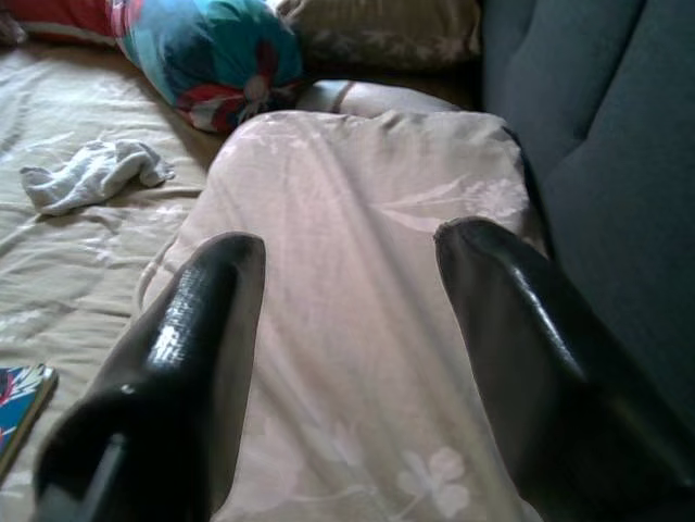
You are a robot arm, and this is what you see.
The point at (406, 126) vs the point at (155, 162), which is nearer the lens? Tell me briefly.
The point at (406, 126) sits closer.
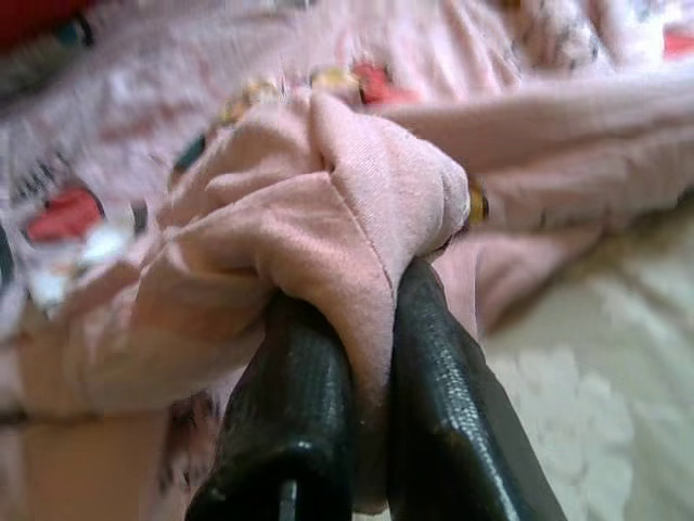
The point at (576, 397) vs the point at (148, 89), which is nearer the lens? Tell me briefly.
The point at (576, 397) sits closer.
